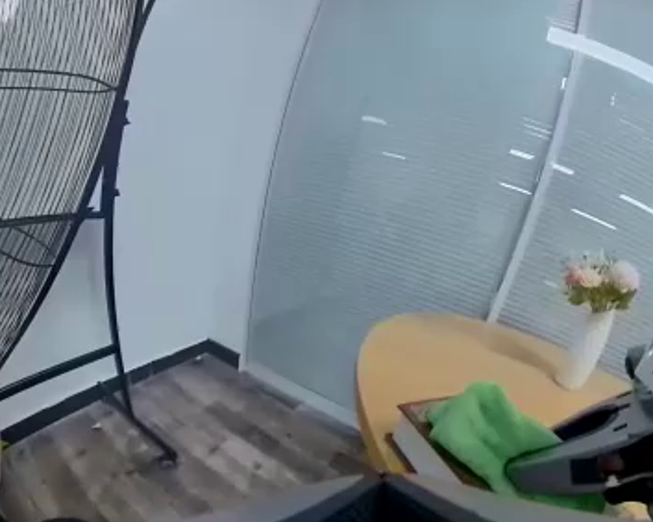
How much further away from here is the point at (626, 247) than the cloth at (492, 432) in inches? Depth difference is 19.2 inches.
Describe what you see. A gripper reaches over a wooden table holding a green cloth on a book and a white vase of flowers, with a glass partition behind and a black-framed wicker-like seat to the left.
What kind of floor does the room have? Grey-brown wood-look planks.
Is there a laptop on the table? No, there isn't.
